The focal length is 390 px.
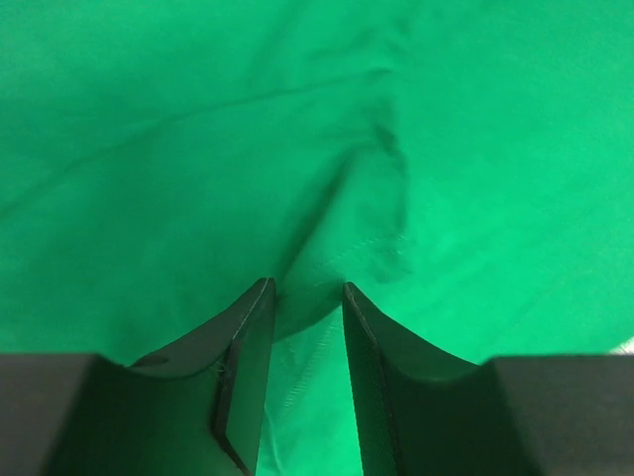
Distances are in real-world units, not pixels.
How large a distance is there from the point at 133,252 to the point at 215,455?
0.099 metres

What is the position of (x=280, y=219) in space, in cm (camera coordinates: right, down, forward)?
(-1.1, -0.9, 15.6)

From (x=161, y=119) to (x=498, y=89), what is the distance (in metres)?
0.135

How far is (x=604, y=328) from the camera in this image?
24.9 cm

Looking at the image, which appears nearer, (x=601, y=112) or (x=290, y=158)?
(x=290, y=158)

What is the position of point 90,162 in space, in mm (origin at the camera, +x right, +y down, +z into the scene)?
(-74, -27, 130)

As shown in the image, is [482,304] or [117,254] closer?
[117,254]

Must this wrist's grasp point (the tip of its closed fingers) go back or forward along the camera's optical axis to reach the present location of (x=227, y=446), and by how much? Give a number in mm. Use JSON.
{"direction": "back", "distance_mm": 84}

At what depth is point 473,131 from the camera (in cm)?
16.5

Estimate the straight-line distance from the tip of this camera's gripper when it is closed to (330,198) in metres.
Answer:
0.038

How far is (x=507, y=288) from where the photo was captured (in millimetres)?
209

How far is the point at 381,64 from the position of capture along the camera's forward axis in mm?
144

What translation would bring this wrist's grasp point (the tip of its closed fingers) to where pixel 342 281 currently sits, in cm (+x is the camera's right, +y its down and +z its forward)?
(1.6, -0.1, 2.0)

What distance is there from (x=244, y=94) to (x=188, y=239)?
0.189 ft

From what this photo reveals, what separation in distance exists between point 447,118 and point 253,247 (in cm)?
9.6

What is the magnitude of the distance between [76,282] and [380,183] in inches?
4.90

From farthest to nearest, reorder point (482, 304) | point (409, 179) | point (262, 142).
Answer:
point (482, 304) > point (409, 179) > point (262, 142)

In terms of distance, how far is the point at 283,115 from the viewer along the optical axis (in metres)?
0.141

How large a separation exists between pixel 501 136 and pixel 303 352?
0.431ft

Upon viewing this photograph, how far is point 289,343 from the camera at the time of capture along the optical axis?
0.573ft

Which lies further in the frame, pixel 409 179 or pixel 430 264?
pixel 430 264

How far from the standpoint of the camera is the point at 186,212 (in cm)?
14.5

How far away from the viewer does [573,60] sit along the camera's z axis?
0.544 feet

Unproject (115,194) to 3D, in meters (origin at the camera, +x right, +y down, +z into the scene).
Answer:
(-0.068, -0.016, 0.136)

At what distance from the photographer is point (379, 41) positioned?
140 mm

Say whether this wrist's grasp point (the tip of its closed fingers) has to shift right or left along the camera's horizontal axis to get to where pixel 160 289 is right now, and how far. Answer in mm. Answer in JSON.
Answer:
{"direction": "left", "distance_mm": 58}

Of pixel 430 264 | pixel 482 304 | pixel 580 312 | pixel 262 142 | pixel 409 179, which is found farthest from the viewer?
pixel 580 312
